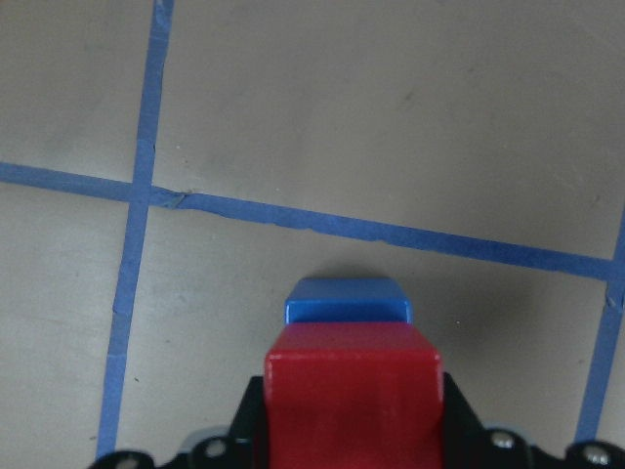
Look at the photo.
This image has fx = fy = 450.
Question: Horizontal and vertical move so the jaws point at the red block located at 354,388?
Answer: right 0 mm / up 14 mm

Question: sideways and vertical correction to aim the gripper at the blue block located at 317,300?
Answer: left 11 mm / up 30 mm

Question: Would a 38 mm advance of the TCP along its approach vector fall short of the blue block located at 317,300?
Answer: no

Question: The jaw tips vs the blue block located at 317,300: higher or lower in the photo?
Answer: lower

